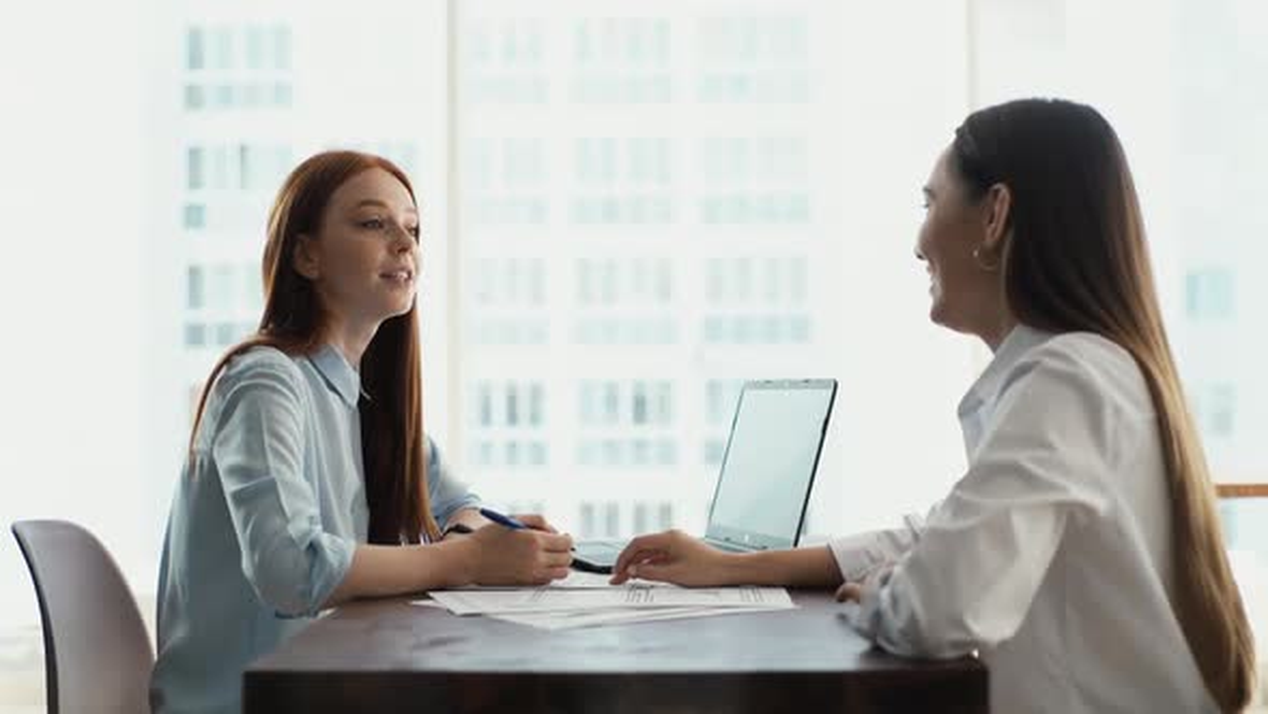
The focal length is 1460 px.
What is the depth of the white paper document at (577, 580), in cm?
170.7
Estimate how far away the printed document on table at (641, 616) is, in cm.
141.8
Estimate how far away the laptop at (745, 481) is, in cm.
199.0
